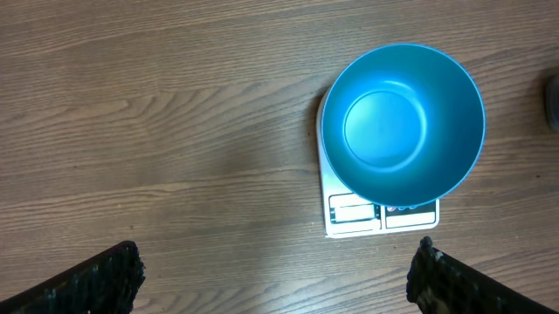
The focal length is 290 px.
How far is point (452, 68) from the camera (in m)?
0.289
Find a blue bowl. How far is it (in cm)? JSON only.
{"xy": [404, 112], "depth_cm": 35.6}
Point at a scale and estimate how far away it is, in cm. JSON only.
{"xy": [355, 218], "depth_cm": 38.0}
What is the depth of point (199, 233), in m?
0.399
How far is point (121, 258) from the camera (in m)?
0.084
